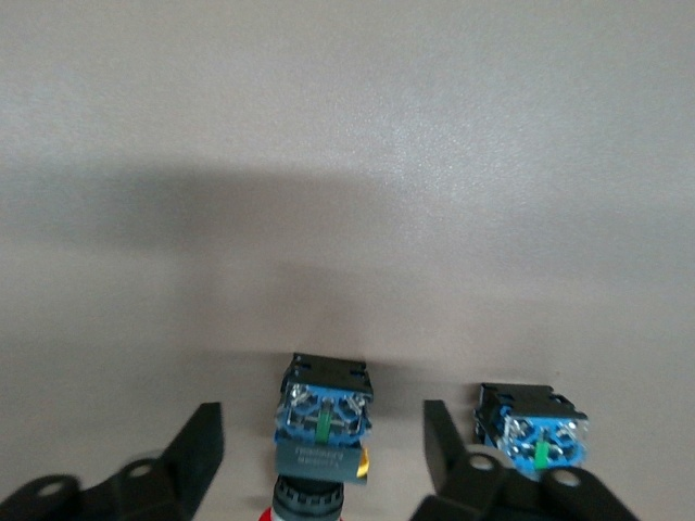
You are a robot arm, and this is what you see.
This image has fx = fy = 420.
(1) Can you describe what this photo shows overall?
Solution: A plain, pale grey surface with soft shadows fills most of the view. Near the bottom are two small devices with black, clear and blue parts, and one of them sits on a grey and black base with some yellow and red showing. Black gripper fingers reach in from the bottom edge.
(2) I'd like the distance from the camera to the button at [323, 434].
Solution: 150 millimetres
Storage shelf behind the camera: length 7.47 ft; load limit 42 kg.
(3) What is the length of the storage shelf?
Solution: The storage shelf is 7.47 ft long.
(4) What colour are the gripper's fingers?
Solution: The gripper's fingers are black.
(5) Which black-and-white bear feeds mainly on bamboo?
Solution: The giant panda
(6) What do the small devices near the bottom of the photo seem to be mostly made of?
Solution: Mostly plastic
